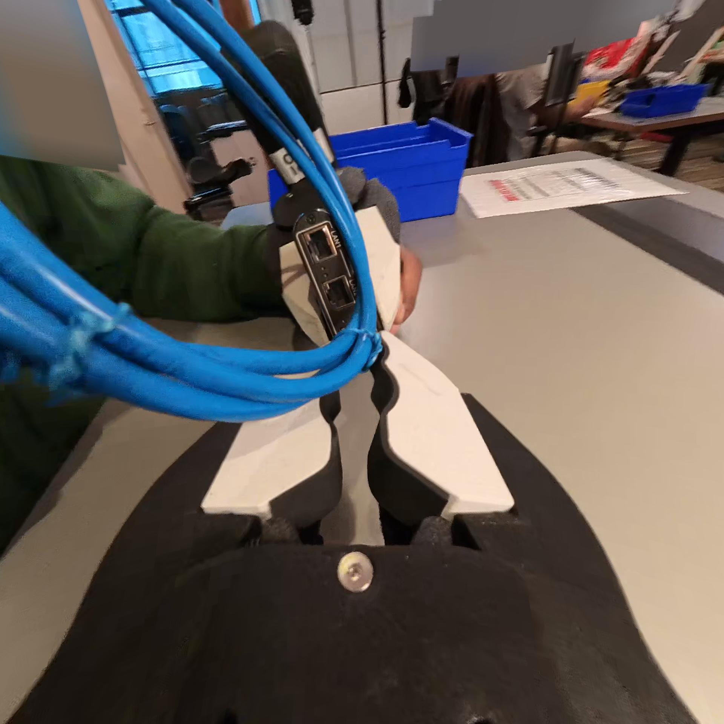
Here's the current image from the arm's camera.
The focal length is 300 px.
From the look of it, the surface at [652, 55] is 2.068 meters from the camera.
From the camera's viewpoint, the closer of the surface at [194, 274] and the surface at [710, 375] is the surface at [710, 375].
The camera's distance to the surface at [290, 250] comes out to 0.203 meters.
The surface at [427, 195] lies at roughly 0.454 meters from the camera.
